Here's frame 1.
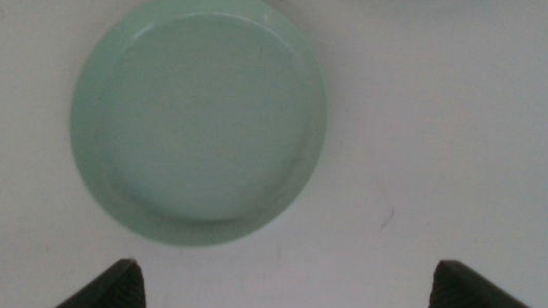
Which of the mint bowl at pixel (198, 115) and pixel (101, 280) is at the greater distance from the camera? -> The mint bowl at pixel (198, 115), I'd say.
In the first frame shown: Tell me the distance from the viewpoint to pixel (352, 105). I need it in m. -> 0.344 meters or so.
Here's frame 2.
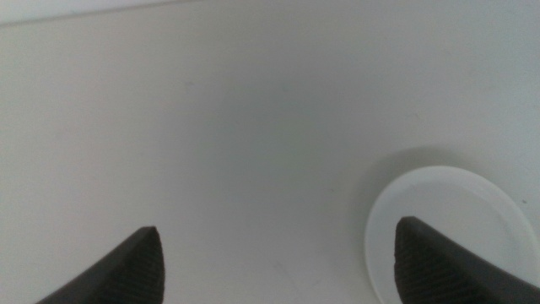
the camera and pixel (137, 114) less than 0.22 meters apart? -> no
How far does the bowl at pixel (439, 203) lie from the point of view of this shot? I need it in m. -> Looks like 0.434 meters.
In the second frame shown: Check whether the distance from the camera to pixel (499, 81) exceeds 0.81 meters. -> no
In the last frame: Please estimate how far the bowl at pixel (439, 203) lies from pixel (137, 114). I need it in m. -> Looks like 0.363 meters.
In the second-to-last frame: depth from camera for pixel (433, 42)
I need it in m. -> 0.350 meters or so.
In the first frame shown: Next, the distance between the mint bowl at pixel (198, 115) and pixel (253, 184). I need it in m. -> Estimated: 0.067 meters.
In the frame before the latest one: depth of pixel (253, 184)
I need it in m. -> It's 0.336 meters away.
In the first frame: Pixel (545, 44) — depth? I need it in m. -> 0.343 meters from the camera.
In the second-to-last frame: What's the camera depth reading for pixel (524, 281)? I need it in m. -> 0.310 meters, roughly.
